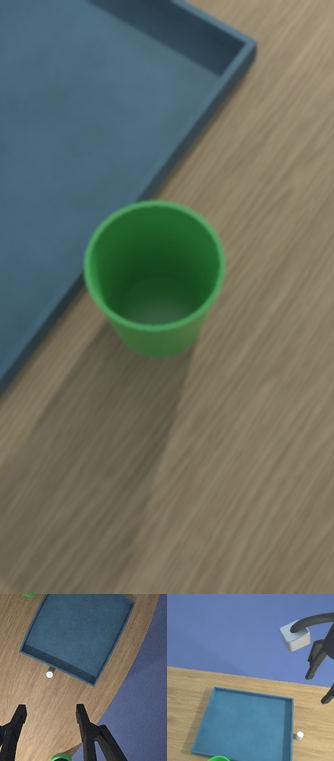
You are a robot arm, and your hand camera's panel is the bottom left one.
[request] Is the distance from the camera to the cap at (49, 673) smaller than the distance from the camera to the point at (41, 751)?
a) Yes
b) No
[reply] a
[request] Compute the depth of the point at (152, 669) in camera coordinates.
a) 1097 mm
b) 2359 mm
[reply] a
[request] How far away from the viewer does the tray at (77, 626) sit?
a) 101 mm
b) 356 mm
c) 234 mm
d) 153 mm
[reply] b
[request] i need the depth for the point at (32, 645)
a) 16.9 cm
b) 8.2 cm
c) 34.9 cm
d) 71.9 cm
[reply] c
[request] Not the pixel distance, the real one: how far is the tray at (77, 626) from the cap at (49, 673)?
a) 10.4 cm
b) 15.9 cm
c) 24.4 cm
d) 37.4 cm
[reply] b
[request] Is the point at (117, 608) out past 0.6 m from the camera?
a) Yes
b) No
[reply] b
